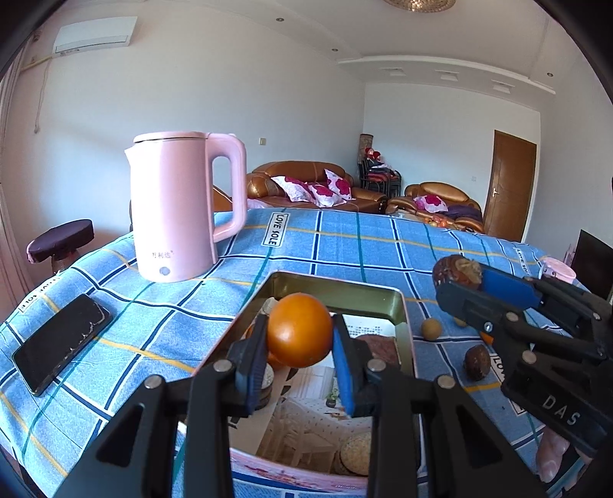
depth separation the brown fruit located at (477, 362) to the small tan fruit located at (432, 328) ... 5.9 centimetres
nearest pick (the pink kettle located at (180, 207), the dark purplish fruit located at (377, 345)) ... the dark purplish fruit
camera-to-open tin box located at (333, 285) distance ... 25.8 centimetres
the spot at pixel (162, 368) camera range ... 16.7 centimetres
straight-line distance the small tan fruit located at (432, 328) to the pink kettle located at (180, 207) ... 34.9 centimetres
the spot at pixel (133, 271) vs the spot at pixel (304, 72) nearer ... the spot at pixel (133, 271)
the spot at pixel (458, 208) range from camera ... 284.0 centimetres
